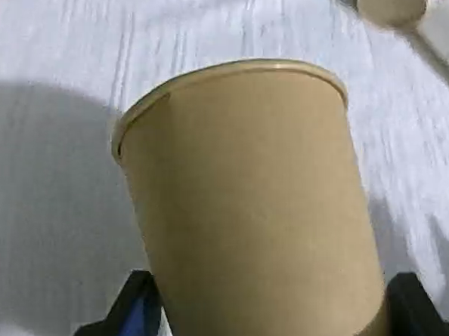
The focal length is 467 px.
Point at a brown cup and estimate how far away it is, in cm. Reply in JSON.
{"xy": [254, 243], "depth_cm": 9.4}
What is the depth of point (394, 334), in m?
0.102
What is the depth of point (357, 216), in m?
0.107
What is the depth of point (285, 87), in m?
0.102
